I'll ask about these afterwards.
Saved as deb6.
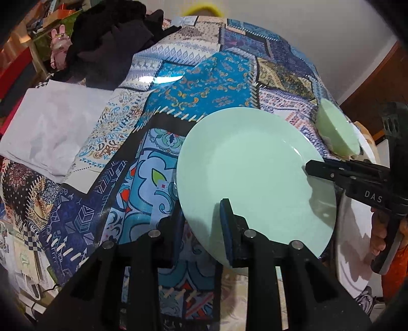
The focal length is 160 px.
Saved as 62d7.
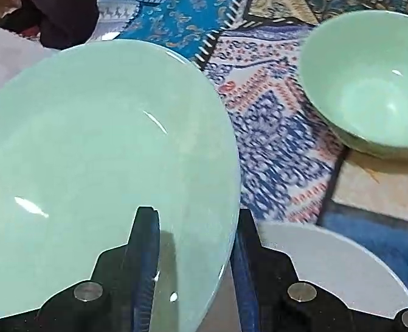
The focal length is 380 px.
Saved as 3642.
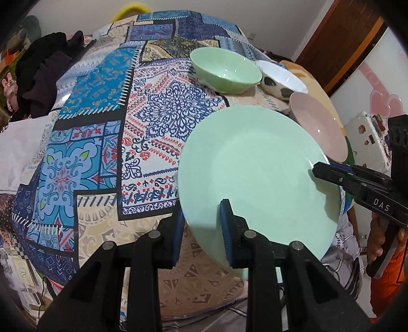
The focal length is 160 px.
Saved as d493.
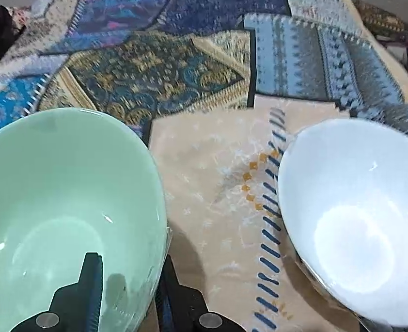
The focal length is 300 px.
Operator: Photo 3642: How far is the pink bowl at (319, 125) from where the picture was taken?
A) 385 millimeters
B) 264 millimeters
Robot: B)
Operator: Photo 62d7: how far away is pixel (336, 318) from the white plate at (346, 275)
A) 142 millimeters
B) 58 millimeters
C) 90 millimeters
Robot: A)
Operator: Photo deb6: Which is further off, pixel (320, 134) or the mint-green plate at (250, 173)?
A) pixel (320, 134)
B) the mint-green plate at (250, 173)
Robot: A)
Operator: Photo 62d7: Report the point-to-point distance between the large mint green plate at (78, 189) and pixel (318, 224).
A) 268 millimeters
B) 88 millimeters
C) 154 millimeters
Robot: C)
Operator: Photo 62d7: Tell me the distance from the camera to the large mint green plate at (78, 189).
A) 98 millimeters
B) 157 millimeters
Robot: B)
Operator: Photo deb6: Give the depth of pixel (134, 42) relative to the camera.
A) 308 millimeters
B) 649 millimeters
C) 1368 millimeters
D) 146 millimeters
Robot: A)
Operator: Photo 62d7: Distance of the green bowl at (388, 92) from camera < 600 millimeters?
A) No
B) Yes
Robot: B)
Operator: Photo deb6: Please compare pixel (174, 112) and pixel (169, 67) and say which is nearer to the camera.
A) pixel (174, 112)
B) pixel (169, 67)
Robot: A)
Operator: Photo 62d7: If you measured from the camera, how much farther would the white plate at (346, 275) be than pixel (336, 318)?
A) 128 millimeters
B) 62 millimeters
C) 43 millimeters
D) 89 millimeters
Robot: A)
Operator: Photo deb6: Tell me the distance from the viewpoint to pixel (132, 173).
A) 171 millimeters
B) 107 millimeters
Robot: A)
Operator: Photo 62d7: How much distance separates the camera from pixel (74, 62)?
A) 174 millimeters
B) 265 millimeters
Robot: A)
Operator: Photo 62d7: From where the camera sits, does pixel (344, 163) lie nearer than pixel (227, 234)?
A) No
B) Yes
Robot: A)
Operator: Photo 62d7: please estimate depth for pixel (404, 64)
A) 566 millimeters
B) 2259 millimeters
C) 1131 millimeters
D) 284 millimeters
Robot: D)
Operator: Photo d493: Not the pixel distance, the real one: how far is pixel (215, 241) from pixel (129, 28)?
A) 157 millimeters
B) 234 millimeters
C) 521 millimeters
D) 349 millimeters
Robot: D)
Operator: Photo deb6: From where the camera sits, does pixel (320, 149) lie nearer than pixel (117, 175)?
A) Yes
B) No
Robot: B)
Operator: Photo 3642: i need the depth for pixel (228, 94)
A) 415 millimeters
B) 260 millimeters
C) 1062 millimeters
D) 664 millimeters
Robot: B)
